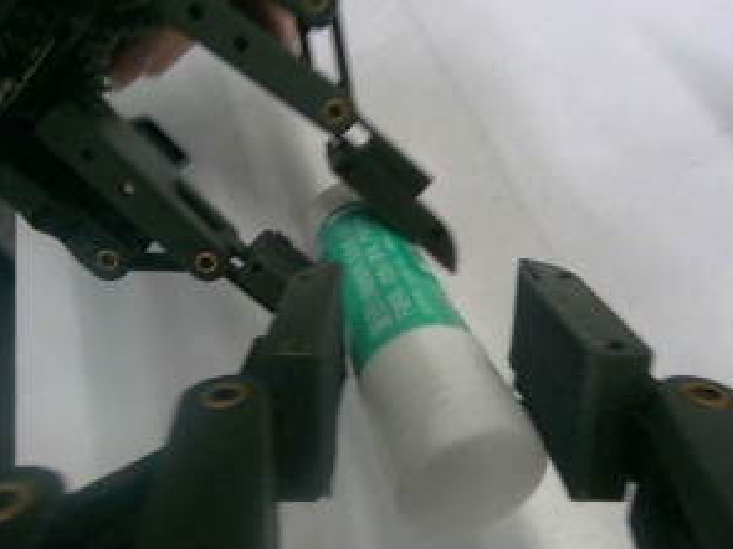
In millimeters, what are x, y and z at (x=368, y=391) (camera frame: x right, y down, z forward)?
(1, 21, 97)

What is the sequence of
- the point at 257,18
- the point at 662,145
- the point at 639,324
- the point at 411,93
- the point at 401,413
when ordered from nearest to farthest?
the point at 401,413
the point at 257,18
the point at 639,324
the point at 662,145
the point at 411,93

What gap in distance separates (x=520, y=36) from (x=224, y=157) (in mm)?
135

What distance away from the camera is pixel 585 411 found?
0.071 m

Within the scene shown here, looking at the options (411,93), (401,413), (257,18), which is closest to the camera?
(401,413)

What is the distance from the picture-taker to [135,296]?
213 millimetres

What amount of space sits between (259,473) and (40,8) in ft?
0.325

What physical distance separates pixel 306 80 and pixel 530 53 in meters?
0.140

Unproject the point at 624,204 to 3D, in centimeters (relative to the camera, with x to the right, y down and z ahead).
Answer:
(8.8, -2.4, 18.2)

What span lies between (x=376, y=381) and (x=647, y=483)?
4.5cm

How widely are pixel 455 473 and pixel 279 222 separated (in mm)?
146

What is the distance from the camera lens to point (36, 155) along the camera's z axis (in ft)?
0.386

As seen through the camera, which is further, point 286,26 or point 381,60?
point 381,60

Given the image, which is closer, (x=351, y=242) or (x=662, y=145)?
(x=351, y=242)

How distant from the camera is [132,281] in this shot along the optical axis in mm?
216

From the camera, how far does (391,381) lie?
9.3cm

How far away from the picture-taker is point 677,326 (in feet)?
0.529

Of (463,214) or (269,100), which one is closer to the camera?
(463,214)

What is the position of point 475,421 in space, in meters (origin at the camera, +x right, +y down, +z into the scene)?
(0.017, 0.023, 0.083)

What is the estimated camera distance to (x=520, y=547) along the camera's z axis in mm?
147

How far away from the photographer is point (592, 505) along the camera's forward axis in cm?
14.7

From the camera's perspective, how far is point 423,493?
84 millimetres

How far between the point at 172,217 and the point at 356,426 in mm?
89
